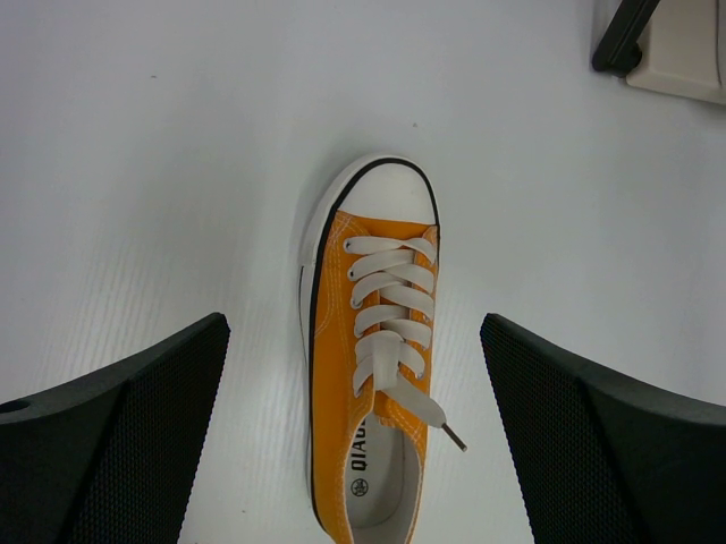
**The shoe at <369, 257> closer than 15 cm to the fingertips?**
yep

